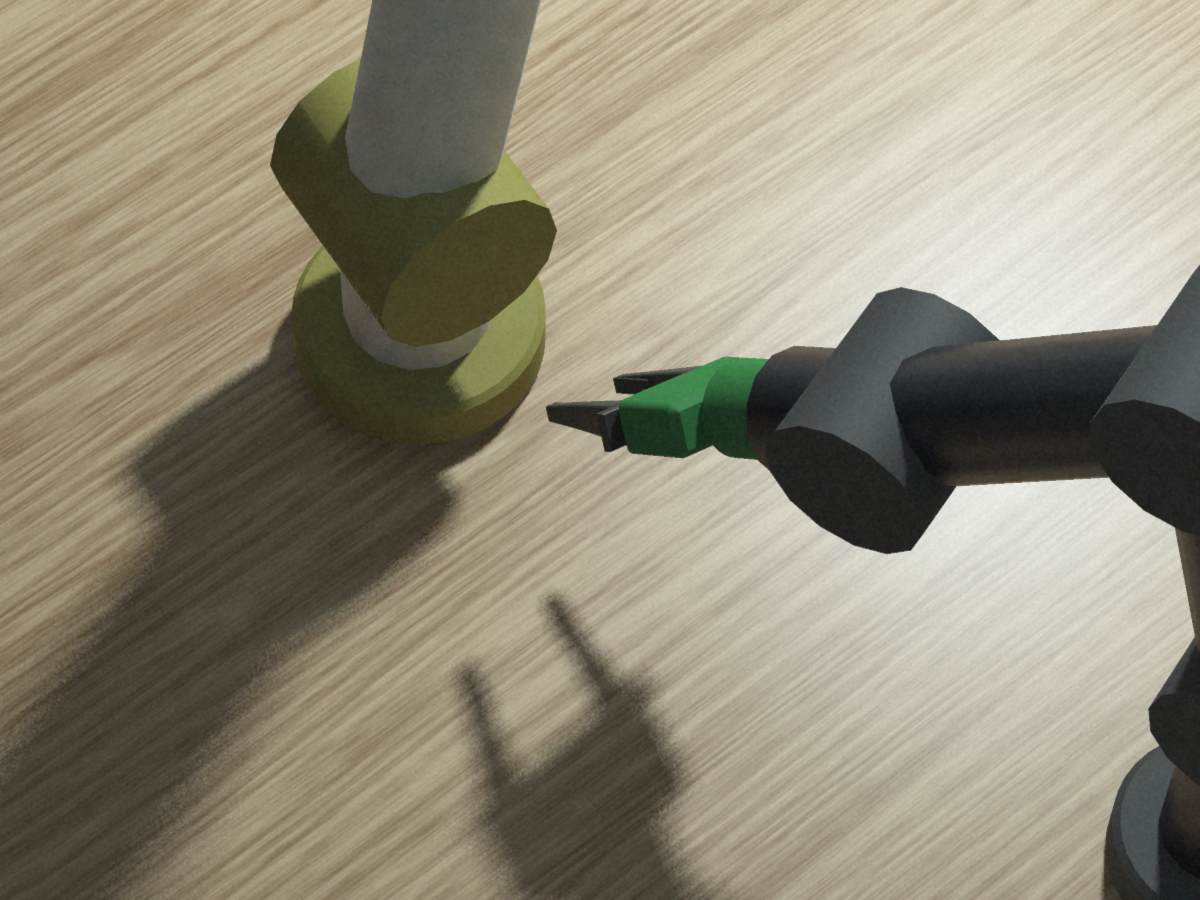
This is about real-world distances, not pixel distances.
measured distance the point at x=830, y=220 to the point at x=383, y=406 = 0.30 meters
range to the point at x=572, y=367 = 2.13 meters
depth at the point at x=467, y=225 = 1.95 meters
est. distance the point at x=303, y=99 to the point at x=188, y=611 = 0.29 meters
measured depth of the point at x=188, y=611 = 2.04 meters
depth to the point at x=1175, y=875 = 1.93 meters
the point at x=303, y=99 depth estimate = 2.00 meters
